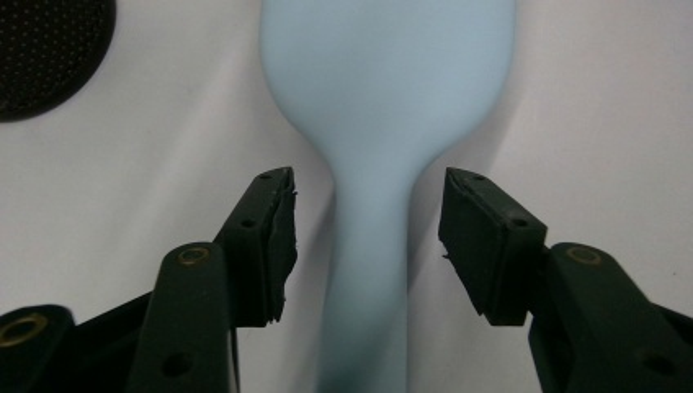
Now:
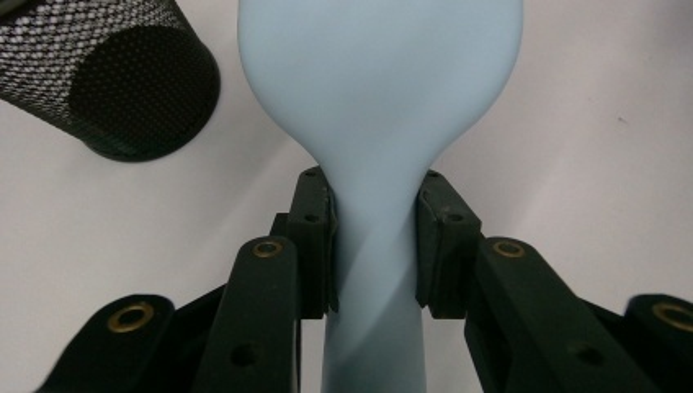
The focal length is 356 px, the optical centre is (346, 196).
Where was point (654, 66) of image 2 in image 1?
out of view
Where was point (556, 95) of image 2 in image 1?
out of view
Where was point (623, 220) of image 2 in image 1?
[673, 99]
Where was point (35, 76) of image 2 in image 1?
out of view
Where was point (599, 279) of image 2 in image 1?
[646, 180]
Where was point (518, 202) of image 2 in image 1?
[537, 96]
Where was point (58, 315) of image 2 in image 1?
out of view
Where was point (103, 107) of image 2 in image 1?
out of view
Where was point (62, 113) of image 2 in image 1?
out of view
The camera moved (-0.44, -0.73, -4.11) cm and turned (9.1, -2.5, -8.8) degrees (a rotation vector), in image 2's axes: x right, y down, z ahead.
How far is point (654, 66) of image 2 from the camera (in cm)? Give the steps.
Match in image 1: out of view, so can't triangulate
Depth by eye ~ 18.8 cm
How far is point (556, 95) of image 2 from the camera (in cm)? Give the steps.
Match in image 1: out of view, so can't triangulate
Depth by eye ~ 18.5 cm
